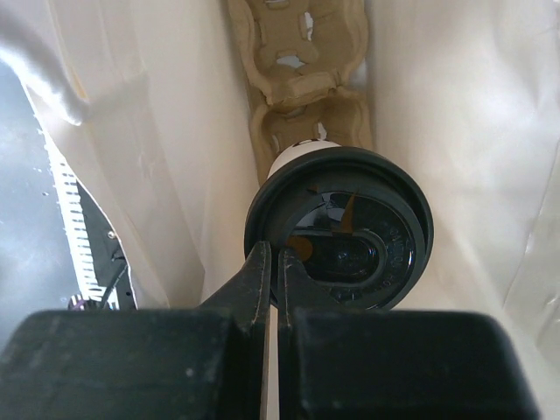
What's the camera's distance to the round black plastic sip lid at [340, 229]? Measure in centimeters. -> 14.5 cm
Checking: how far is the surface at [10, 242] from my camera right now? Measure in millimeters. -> 386 mm
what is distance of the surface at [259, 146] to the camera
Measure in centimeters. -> 27.9 cm
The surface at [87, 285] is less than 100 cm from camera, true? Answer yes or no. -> yes
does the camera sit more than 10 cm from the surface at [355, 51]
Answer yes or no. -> yes
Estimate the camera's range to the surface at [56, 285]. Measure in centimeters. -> 41.5 cm
